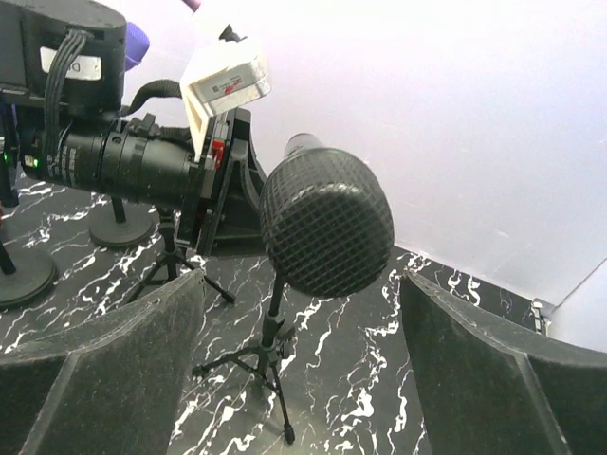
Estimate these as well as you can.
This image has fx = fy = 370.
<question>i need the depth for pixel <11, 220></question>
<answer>That's 25.9 in.</answer>
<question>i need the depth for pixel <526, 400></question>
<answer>That's 2.5 in.</answer>
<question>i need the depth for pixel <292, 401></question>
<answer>That's 20.0 in.</answer>
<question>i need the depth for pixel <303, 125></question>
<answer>That's 28.3 in.</answer>
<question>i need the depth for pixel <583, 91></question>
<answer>That's 20.6 in.</answer>
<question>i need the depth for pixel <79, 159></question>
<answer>That's 9.4 in.</answer>
